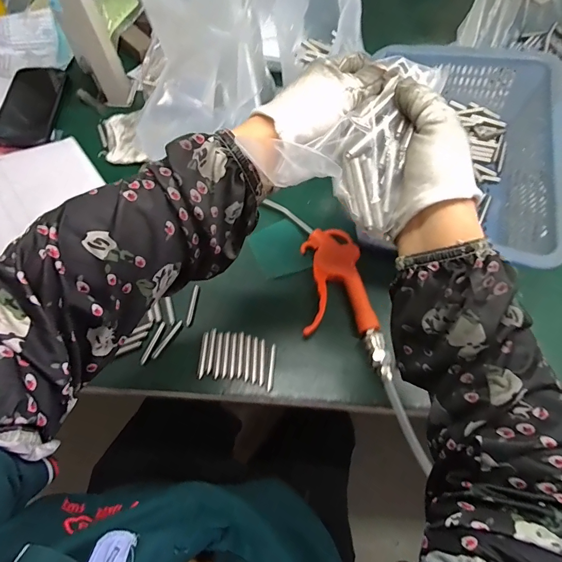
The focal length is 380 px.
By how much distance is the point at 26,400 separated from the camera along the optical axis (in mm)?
206

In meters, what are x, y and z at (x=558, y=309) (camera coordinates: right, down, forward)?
(0.357, 0.036, 0.495)

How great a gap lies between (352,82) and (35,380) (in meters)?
0.272

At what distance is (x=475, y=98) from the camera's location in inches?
20.79

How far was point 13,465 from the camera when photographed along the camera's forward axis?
0.203 meters

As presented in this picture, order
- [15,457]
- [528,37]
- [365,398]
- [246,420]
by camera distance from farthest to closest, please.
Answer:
[246,420] > [528,37] > [365,398] > [15,457]

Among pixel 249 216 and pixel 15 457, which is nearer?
pixel 15 457

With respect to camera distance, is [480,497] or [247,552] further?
[247,552]

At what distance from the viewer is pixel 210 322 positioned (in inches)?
17.75

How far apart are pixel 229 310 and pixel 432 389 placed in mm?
259

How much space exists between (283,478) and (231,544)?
0.288 meters

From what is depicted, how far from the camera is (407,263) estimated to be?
0.855 ft

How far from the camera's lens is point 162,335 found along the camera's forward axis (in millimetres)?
435

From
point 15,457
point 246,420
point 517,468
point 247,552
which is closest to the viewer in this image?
point 15,457

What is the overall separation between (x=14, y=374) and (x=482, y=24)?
2.393ft

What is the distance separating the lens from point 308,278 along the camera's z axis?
464 mm

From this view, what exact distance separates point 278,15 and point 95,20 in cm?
26.2

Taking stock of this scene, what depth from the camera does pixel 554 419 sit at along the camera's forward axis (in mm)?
228

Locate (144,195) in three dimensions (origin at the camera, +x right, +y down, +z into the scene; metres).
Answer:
(-0.085, -0.054, 0.241)

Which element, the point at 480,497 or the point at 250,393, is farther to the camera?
the point at 250,393

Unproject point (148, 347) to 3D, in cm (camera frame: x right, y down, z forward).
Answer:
(-14.8, 7.4, 42.9)

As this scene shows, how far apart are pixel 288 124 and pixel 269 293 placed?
24.5 centimetres

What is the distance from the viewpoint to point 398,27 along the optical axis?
959mm
